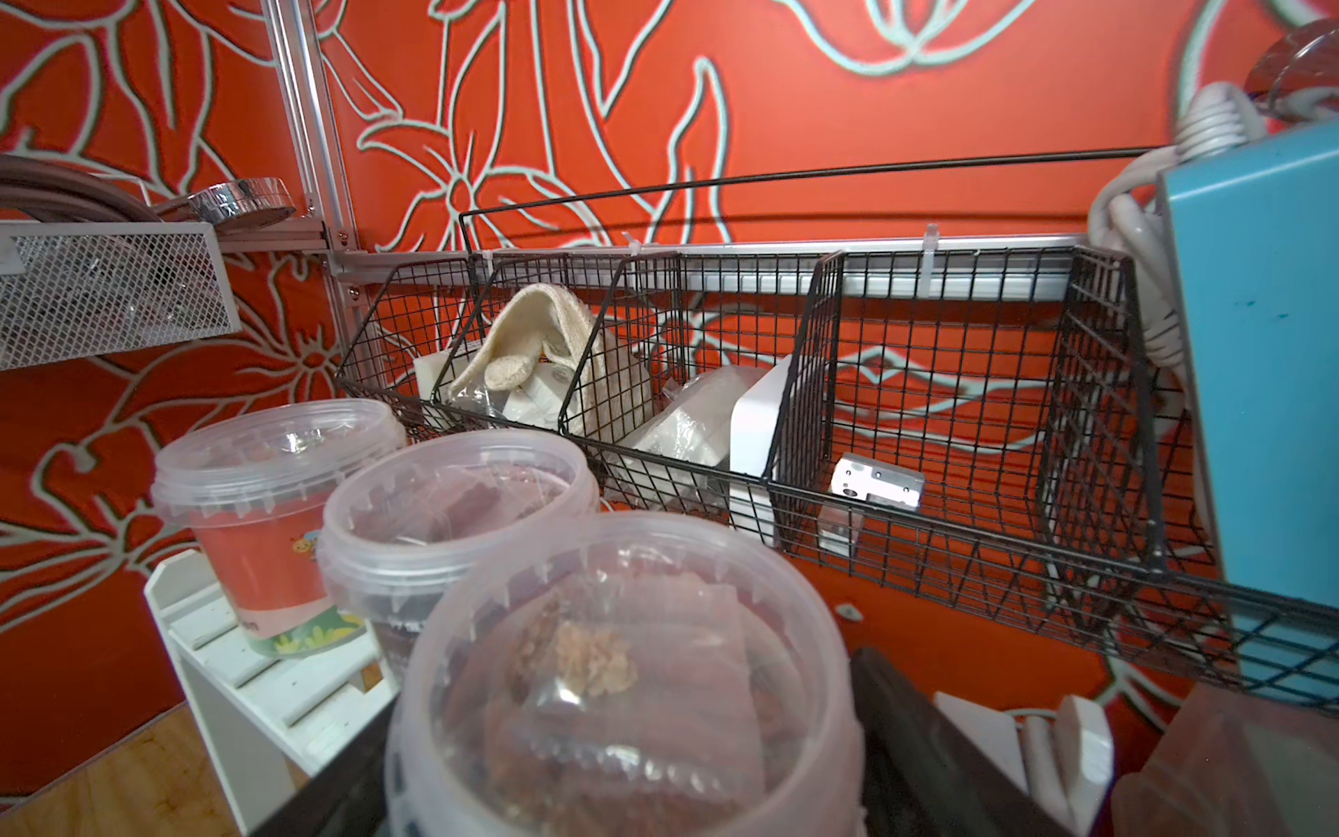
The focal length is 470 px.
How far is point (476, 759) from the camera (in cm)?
7.2
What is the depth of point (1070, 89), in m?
0.246
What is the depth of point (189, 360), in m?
0.501
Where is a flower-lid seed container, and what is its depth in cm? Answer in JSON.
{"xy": [248, 475], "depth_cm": 14.2}
